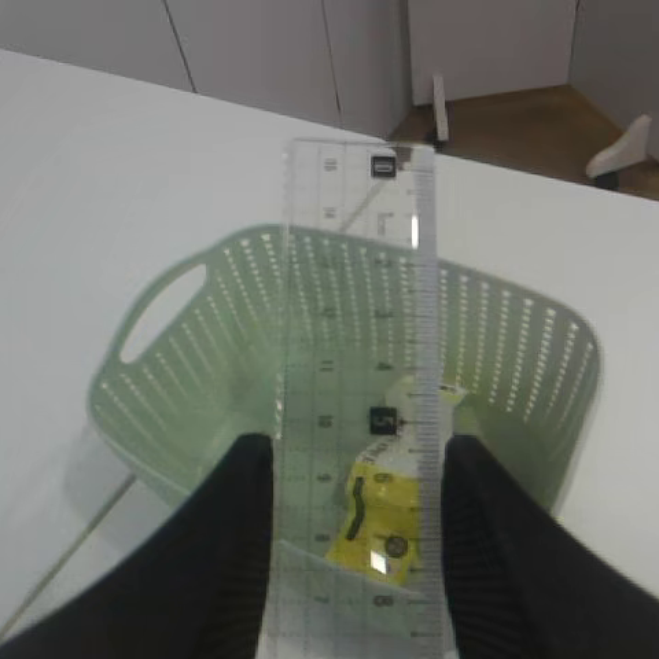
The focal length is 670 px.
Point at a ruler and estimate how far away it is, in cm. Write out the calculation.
Location: (361, 271)
Endpoints: (278, 398), (437, 406)
Apparent size = sqrt((437 - 278)^2 + (406 - 398)^2) = 159 px
Actual size: about 3.0 cm
Distance = focal length * actual size / apparent size = 670 * 3.0 / 159 = 12.6 cm
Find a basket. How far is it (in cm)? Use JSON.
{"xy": [172, 408], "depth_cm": 36.5}
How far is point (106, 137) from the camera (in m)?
0.644
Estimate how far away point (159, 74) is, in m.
1.106
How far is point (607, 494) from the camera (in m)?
0.347
